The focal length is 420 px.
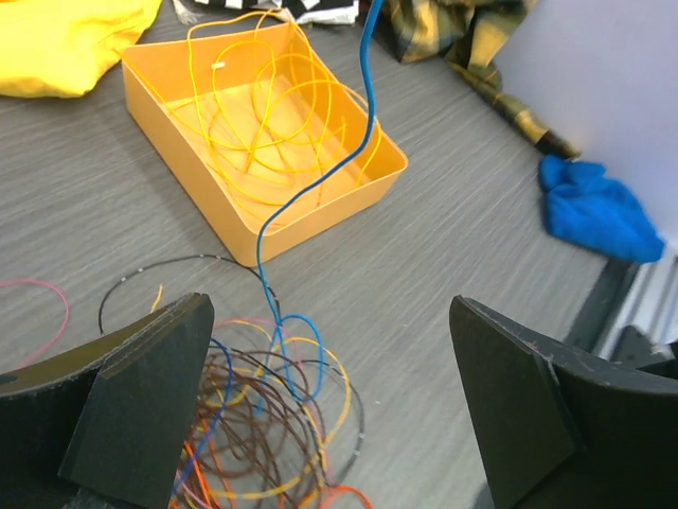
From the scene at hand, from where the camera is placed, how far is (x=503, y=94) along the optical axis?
60.1 centimetres

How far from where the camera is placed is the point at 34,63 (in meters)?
0.32

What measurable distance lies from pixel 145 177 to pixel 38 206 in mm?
82

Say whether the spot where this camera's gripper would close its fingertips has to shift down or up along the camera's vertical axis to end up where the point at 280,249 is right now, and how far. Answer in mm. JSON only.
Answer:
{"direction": "up", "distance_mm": 24}

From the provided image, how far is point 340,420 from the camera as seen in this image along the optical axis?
0.32m

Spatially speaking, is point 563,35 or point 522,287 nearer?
point 522,287

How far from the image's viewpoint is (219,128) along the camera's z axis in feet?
1.35

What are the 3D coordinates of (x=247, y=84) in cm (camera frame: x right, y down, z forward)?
(-10.2, -18.9, 45.4)

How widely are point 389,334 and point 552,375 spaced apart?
29.3 cm

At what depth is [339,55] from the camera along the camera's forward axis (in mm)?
543

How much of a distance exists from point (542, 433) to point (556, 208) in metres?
0.50

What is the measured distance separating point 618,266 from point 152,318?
0.60m

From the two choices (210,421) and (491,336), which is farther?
(210,421)

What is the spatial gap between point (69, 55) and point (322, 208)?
0.778ft

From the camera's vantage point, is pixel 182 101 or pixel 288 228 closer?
pixel 288 228

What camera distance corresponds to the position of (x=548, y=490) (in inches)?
3.30

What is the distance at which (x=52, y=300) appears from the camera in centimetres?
28.7

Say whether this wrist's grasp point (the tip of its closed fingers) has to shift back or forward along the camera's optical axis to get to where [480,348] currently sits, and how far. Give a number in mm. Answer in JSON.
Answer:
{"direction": "back", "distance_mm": 28}

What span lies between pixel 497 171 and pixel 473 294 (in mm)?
204

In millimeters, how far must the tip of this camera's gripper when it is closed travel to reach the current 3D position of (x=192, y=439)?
190

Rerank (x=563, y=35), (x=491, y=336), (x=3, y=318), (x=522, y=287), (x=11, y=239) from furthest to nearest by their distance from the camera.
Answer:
(x=563, y=35), (x=522, y=287), (x=11, y=239), (x=3, y=318), (x=491, y=336)

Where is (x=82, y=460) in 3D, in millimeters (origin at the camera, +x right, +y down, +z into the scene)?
(-46, 37, 74)

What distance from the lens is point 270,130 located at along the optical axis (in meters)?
0.43

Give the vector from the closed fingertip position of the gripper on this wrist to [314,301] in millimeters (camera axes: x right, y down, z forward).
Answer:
(-19, 20, 210)

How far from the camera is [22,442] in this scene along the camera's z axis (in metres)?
0.06

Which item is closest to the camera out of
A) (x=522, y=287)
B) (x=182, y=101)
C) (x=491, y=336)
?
(x=491, y=336)

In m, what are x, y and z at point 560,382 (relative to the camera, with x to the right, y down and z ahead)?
(0.042, 0.024, 0.079)
